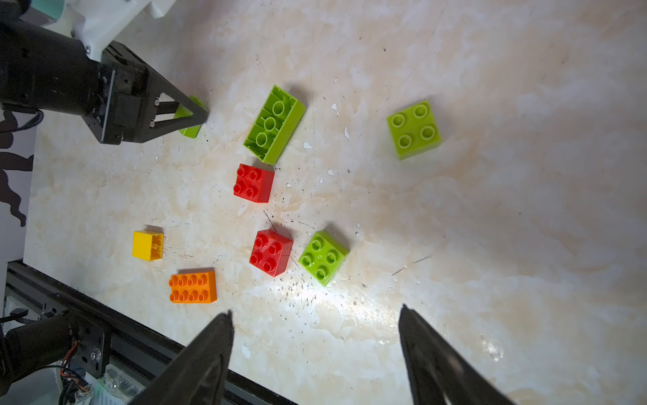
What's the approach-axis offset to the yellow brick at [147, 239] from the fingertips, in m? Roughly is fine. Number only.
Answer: 0.18
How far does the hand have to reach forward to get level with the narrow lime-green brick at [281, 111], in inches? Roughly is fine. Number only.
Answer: 7
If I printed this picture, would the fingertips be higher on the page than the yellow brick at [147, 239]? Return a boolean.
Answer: false
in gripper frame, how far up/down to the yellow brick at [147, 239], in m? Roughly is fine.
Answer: down: 0.09
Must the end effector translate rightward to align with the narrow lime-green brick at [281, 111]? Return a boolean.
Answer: false
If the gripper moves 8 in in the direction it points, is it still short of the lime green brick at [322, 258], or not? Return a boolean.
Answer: false
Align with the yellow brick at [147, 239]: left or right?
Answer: left
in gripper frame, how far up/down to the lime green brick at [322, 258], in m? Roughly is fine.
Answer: down: 0.05
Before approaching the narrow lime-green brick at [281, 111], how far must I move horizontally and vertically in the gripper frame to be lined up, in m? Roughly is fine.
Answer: left: 0.04; up: 0.06
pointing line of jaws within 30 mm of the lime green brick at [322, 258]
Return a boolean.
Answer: false
